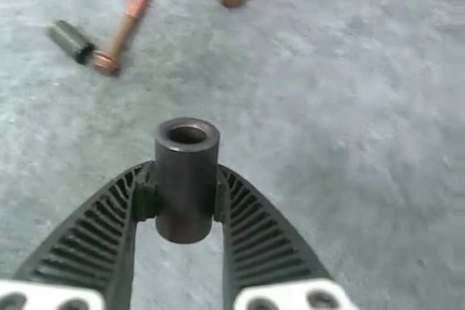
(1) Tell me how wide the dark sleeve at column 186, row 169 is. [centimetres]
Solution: approximately 2.0 cm
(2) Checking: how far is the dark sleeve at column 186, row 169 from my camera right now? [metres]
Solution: approximately 0.106 m
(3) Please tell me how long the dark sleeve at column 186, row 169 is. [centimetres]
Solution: approximately 4.1 cm
